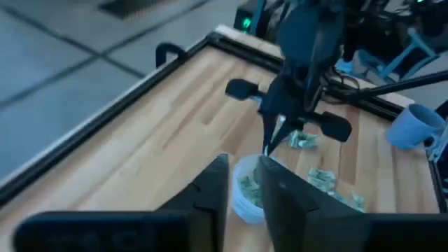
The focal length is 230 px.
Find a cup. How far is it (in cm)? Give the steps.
Pixel: (418, 123)
Endpoints: (407, 148), (426, 107)
Apparent span = sqrt((426 - 407)^2 + (148 - 107)^2) = 45 px
True span ≈ 11.7 cm
Distance = focal length * true span / apparent span = 230 * 11.7 / 45 = 59.8 cm
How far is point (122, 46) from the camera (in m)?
2.24
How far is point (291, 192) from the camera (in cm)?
7.1
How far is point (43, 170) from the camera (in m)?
0.40
